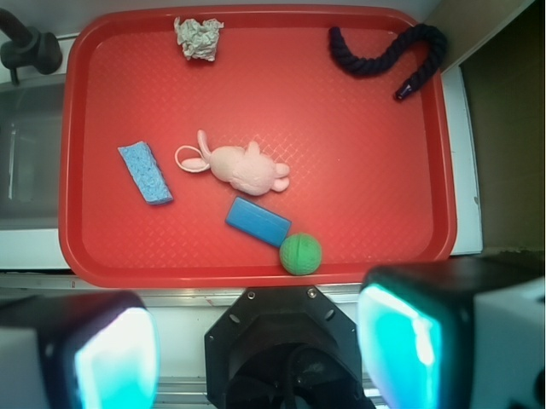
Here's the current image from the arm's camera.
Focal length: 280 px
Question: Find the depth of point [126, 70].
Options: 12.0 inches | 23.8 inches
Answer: 12.0 inches

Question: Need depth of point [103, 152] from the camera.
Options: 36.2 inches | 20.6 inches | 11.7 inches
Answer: 11.7 inches

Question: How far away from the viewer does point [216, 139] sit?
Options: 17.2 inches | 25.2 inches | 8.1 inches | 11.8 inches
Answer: 11.8 inches

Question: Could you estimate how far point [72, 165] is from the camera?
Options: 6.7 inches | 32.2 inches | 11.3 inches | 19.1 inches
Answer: 11.3 inches

